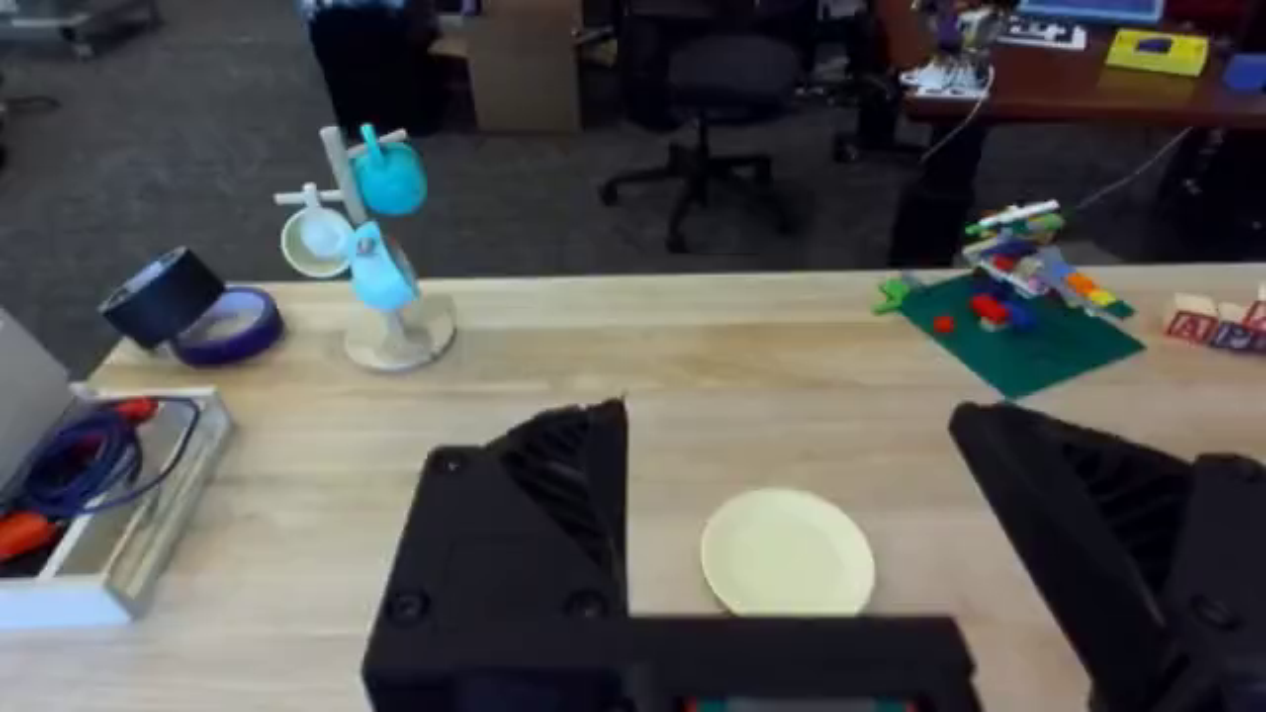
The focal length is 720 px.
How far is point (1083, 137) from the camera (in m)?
3.08
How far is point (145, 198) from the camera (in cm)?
292.6
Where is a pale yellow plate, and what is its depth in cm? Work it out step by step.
Location: (788, 560)
Opposite edges: (701, 551), (869, 551)
Span in the image = 869 - 701 = 168 px
Real span ≈ 11.3 cm
Depth = focal length × real span / span in the image = 720 × 11.3 / 168 = 48.4 cm
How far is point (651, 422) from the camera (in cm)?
59.8
